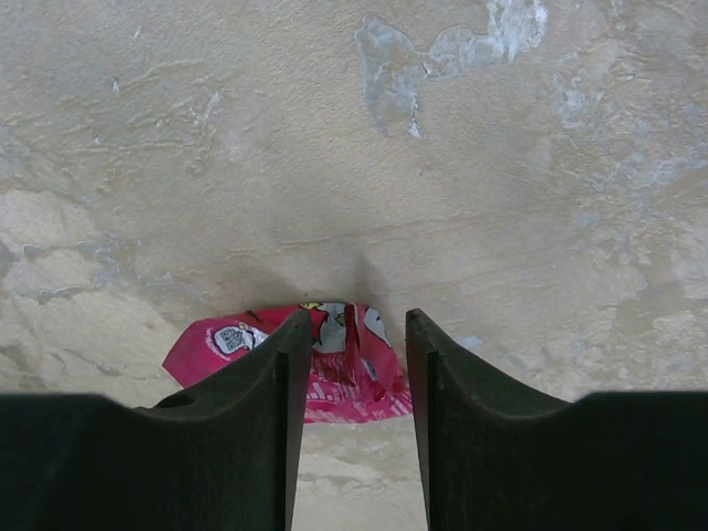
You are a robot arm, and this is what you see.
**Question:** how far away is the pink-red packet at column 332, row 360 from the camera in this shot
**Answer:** Around 16.0 centimetres

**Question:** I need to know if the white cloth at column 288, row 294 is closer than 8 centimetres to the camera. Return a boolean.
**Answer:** Not visible

